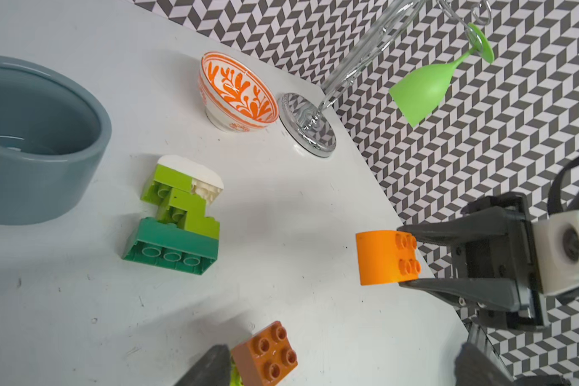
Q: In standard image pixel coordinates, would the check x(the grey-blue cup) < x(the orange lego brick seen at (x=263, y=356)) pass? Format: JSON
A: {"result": "yes"}
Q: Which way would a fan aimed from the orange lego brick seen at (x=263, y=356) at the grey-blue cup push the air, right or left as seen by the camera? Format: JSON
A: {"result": "left"}
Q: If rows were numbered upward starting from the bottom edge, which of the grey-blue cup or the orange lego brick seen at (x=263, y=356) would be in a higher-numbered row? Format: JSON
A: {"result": "the grey-blue cup"}
